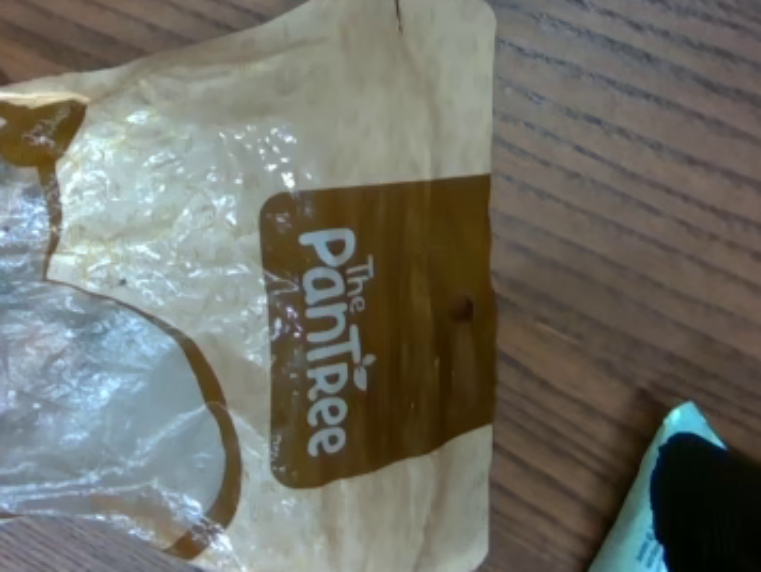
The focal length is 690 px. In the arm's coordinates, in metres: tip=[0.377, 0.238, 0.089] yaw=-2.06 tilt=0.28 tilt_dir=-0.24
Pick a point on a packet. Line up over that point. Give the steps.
Packet: pixel (131, 267)
Spot straight below the gripper: (342, 323)
Error right in the picture ≈ -0.049 m
Error up in the picture ≈ 0.013 m
Picture right, in the arm's axes = (cos(yaw), sin(yaw)) = (cos(-2.06), sin(-2.06)) = (-0.470, -0.883)
Picture up, in the arm's axes = (-sin(yaw), cos(yaw)) = (0.883, -0.470)
Move = error right × picture right + error up × picture up = -0.049 × (-0.470, -0.883) + 0.013 × (0.883, -0.470) = (0.035, 0.037) m
New position = tip + move = (0.377, 0.238) + (0.035, 0.037) = (0.412, 0.275) m
Length of the move = √(0.035² + 0.037²) = 0.051 m
Lined up before the move (within 0.02 m)? 0.051 ≥ 0.02, so no
